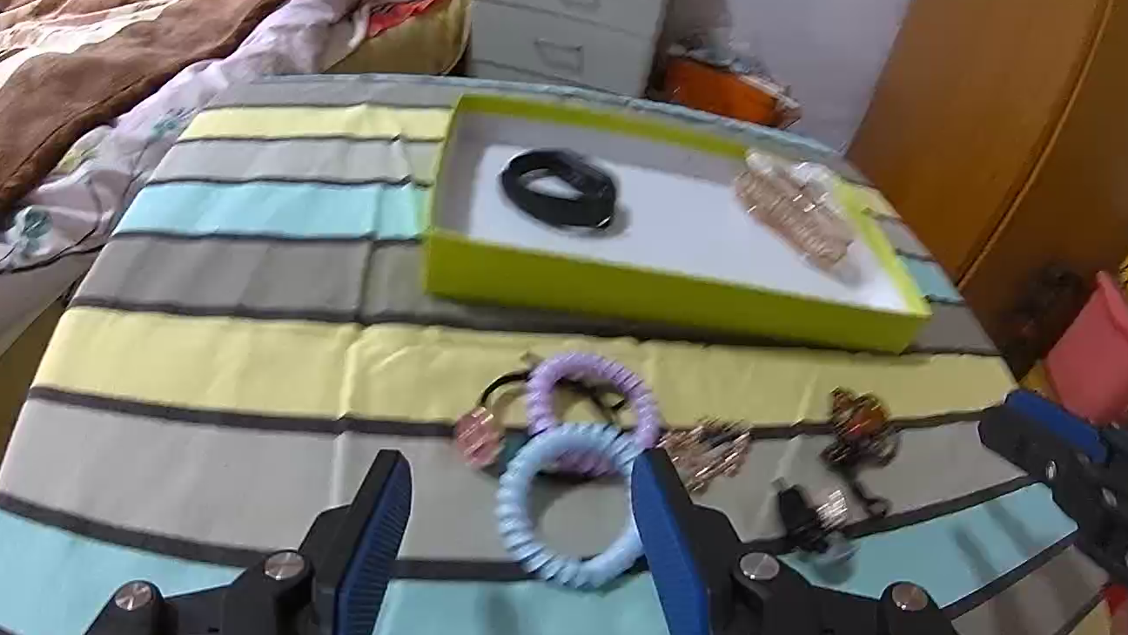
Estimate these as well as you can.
Were the two exactly the same model, which would appear tinier in this gripper's view, the black wristband or the pink charm?
the black wristband
If two balls were rolled at equal speed straight from the camera, one to the black wristband and one to the pink charm, which object would be hit first, the pink charm or the black wristband?
the pink charm
